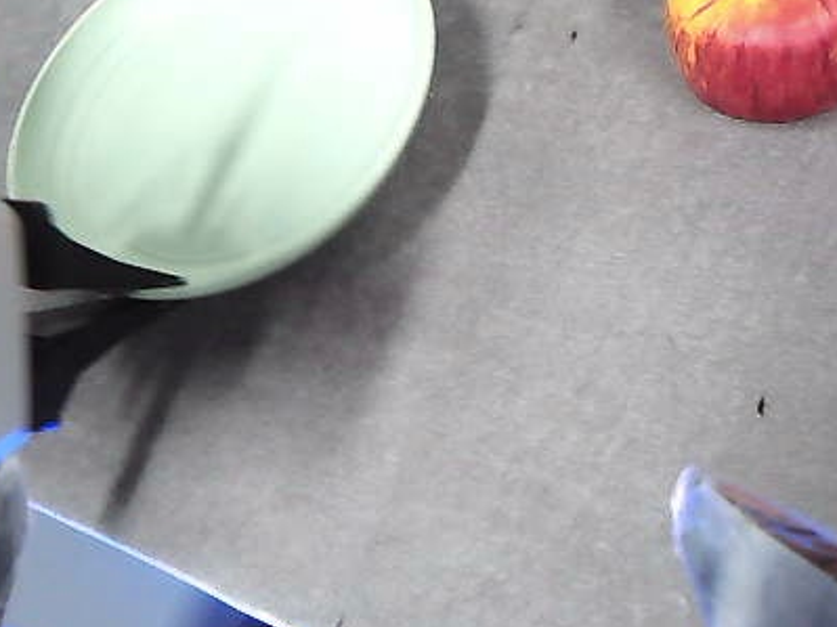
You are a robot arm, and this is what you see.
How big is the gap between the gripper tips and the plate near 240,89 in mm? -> 329 mm
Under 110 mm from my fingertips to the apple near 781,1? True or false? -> false
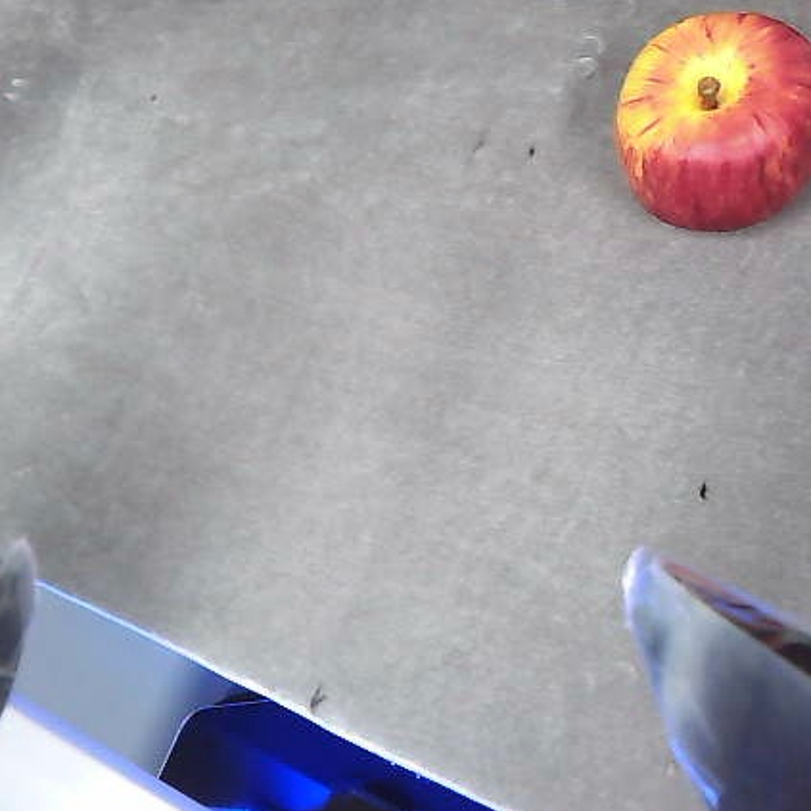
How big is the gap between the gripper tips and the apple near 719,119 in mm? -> 234 mm
